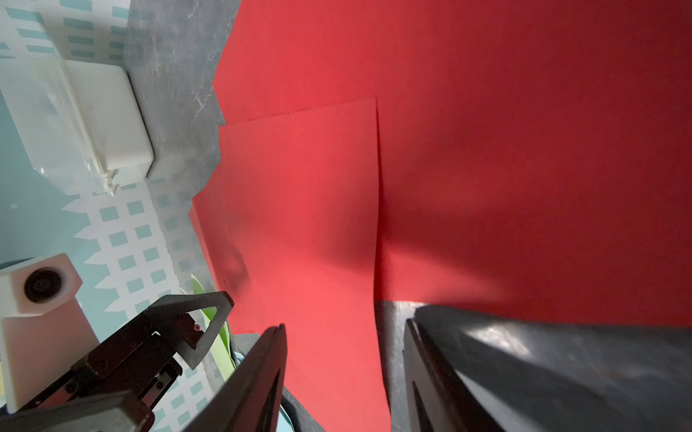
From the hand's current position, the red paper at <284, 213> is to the left.
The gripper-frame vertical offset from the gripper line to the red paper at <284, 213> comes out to 2.1 centimetres up.
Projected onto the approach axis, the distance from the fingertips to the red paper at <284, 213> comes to 6.6 centimetres.
